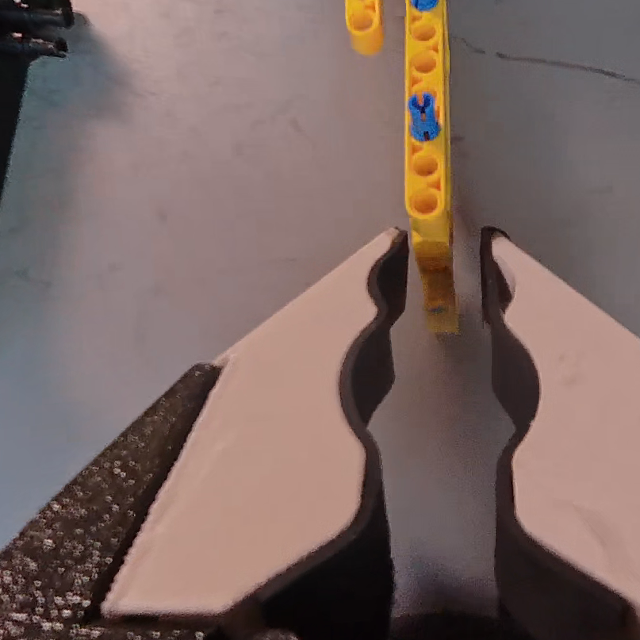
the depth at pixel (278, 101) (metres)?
0.176 metres.
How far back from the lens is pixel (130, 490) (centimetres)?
I'd estimate 8.3 centimetres.
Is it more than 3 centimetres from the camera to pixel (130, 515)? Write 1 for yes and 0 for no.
1
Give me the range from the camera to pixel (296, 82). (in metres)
That's 0.175 metres.
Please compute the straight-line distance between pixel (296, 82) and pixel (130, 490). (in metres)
It's about 0.126 metres.
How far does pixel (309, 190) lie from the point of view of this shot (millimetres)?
Approximately 171 millimetres.
